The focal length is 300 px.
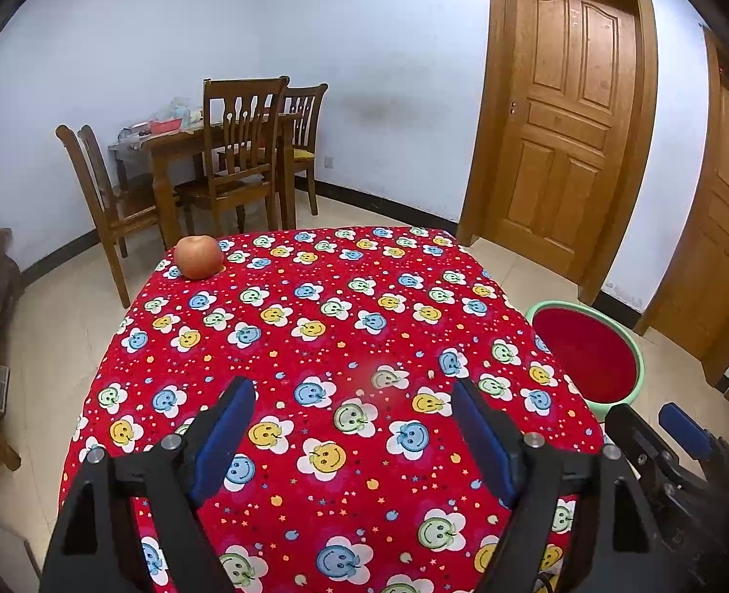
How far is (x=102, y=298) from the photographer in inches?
45.31

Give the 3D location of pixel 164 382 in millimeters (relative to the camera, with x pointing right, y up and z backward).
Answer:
(-204, -87, -246)

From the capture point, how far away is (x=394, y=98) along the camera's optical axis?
62.87 inches

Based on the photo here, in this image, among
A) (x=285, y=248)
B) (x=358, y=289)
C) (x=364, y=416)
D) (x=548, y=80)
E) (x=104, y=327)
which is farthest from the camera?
(x=548, y=80)

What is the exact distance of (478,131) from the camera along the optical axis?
1.41 m

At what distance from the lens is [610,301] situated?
1304mm

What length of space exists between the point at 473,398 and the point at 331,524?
0.15m

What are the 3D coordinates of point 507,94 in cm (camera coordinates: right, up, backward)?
(85.2, 119.5, -131.0)

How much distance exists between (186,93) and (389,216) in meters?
1.90

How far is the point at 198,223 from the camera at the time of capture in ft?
5.64

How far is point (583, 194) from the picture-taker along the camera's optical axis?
53.15 inches

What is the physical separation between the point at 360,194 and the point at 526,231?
1.21 metres

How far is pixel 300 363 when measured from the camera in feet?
0.95

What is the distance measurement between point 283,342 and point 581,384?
1.925 feet

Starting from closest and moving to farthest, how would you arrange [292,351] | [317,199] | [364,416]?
1. [364,416]
2. [292,351]
3. [317,199]

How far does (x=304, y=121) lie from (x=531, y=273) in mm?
1731

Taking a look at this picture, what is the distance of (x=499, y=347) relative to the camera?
1.054 ft

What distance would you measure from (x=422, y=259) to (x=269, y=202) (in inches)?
45.72

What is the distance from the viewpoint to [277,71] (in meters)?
1.95

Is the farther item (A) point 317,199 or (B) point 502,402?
(A) point 317,199

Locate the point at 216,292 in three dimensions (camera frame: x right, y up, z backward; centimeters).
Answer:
(-20.2, 0.7, -37.2)

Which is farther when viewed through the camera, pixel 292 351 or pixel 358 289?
pixel 358 289

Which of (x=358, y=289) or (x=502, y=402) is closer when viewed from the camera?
(x=502, y=402)
